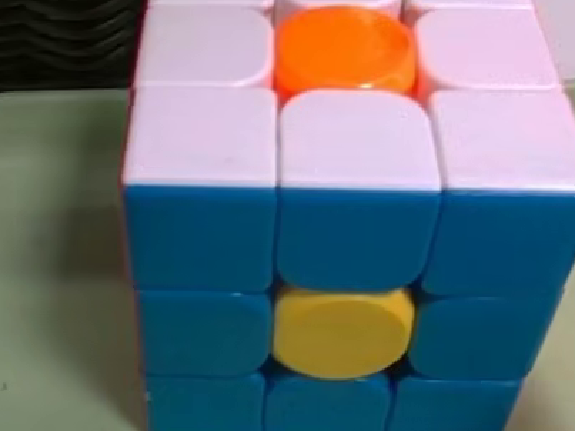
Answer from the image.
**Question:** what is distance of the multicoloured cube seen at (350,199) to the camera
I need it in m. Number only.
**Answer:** 0.108

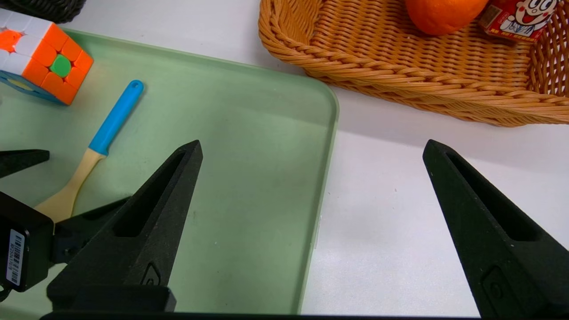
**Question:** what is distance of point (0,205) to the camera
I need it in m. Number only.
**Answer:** 0.183

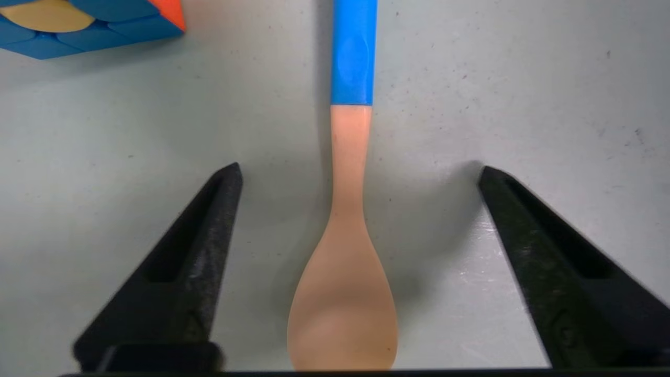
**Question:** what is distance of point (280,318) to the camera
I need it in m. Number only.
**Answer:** 0.122

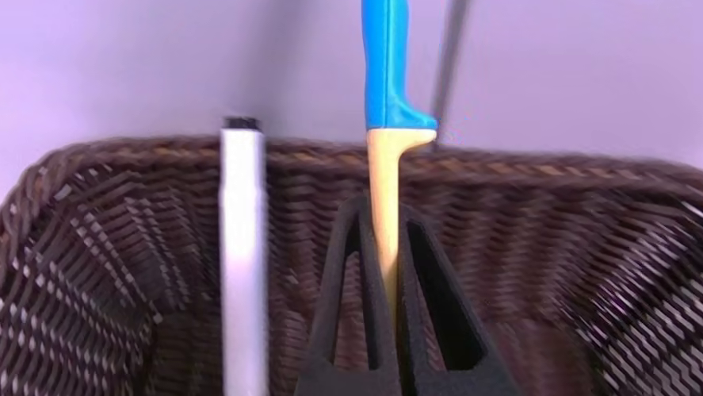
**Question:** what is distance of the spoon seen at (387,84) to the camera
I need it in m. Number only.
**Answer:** 0.100

